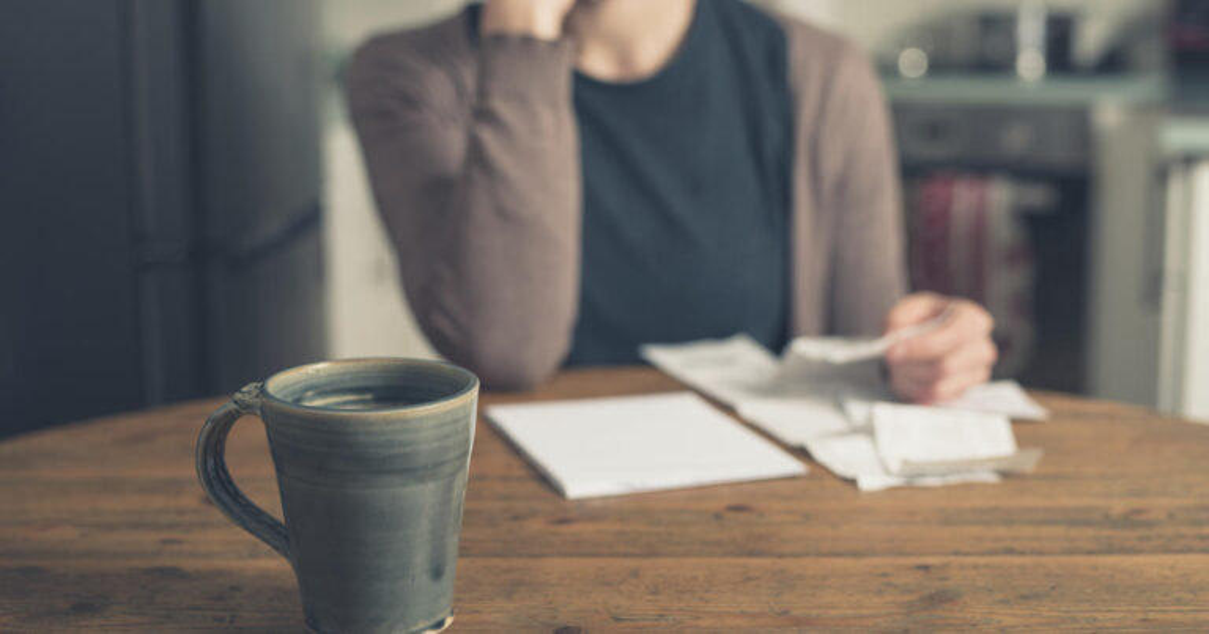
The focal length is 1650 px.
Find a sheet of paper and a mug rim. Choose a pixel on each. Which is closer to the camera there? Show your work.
Sheet of paper: pixel (638, 446), depth ~ 103.5 cm
Mug rim: pixel (381, 411), depth ~ 70.2 cm
Compare the depths: 70.2 < 103.5
Closer: mug rim
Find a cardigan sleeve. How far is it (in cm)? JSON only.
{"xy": [479, 197], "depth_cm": 133.1}
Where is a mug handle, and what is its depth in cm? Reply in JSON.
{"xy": [222, 475], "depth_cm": 75.7}
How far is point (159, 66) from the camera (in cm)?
175.6
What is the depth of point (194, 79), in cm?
182.7
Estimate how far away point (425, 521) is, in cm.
73.1
